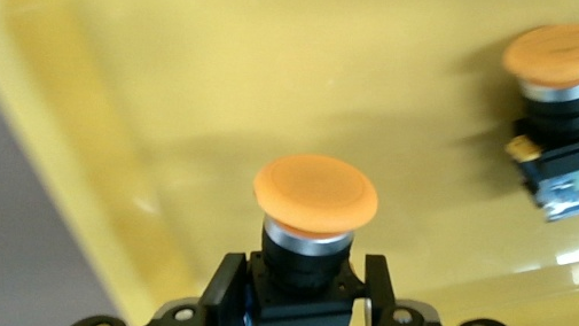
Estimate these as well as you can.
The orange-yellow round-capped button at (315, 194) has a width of 3.5 cm.
